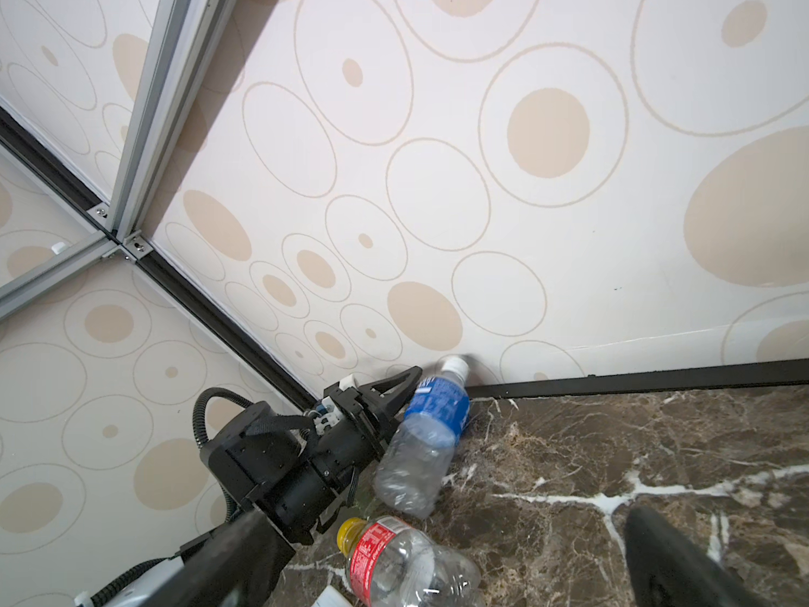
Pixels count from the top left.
Question: how much distance between gripper fingers and the bottle at (414,464)
In meters, please. Use a full sentence.
Answer: The straight-line distance between the gripper tips and the bottle at (414,464) is 0.263 metres.

